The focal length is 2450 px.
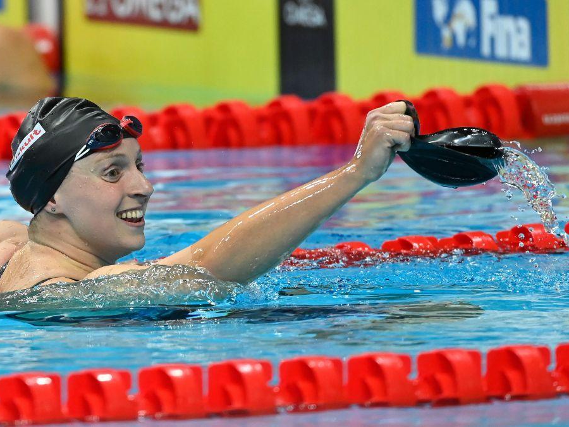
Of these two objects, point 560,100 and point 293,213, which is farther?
point 560,100

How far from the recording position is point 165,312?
22.9ft

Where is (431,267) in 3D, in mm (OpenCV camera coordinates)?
(506, 185, 8419)

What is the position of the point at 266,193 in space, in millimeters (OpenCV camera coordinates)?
(-91, -99, 12328)

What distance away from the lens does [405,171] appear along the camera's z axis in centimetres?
1435

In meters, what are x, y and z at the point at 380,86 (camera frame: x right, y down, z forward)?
(0.77, -1.02, 19.65)

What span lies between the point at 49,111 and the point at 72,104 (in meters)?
0.08

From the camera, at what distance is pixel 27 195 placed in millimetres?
7079

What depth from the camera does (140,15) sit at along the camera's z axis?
82.2 feet

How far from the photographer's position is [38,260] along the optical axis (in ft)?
23.0

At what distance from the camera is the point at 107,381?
18.3ft

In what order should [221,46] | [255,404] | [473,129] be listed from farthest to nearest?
[221,46]
[473,129]
[255,404]

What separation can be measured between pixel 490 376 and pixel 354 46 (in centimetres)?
1430

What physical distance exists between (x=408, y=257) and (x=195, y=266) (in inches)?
85.3

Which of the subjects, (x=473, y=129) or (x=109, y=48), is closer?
(x=473, y=129)

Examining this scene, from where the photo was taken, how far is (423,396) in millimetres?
5718

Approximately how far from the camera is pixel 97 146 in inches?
268

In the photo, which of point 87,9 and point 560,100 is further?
point 87,9

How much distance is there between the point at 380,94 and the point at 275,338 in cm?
1114

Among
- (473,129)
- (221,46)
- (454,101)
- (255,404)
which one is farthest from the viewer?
(221,46)

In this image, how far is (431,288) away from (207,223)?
3.23 metres

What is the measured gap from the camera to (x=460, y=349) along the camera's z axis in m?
5.91

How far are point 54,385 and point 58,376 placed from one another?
0.18 feet
